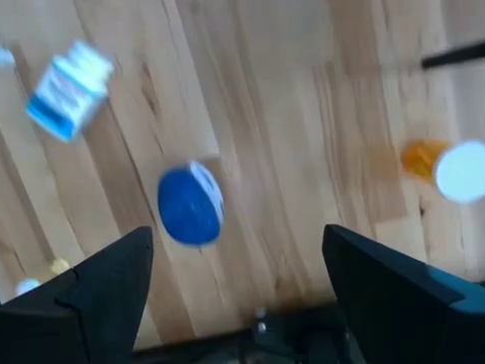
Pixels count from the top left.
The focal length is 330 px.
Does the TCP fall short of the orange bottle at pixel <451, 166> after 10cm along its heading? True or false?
true
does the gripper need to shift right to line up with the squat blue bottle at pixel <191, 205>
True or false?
false
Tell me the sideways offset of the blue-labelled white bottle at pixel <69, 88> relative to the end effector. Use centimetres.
14.0cm to the left
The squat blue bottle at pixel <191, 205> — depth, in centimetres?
approximately 25.3cm
